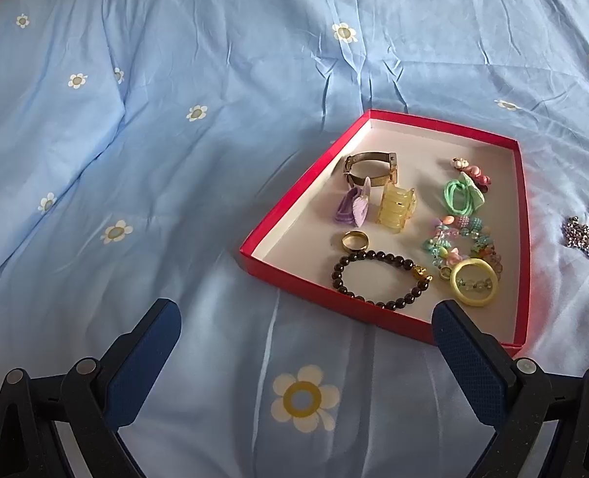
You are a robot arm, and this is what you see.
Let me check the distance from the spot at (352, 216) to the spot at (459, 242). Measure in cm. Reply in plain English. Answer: approx 9.7 cm
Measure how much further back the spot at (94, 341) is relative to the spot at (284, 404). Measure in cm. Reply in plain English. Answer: That's about 6.3 cm.
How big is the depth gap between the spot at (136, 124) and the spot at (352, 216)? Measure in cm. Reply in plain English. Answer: That's about 32.6 cm.
